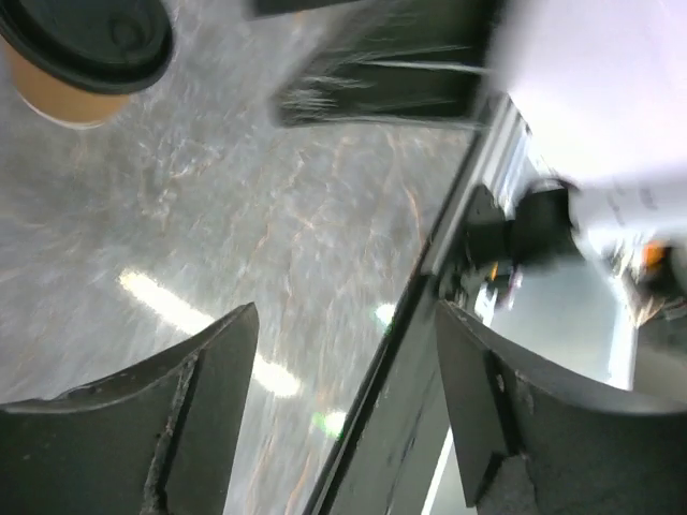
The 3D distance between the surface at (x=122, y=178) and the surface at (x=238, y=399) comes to 25.1 cm.
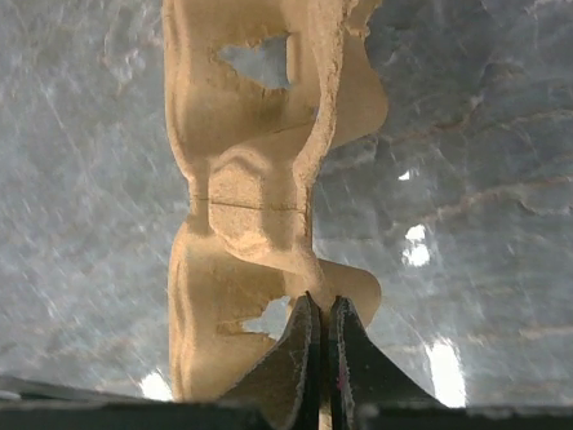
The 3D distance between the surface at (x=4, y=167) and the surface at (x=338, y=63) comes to 32.3 cm.
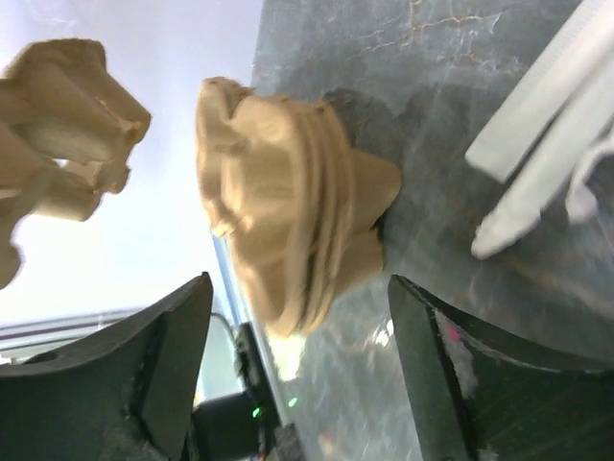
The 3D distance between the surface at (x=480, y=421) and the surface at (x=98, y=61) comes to 24.1 cm.
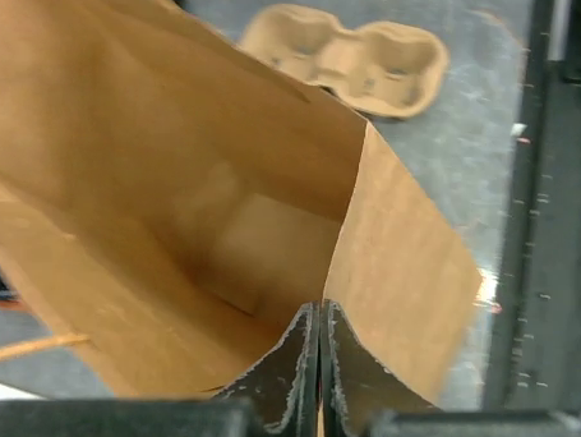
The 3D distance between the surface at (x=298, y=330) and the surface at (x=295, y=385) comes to 3.1 cm.
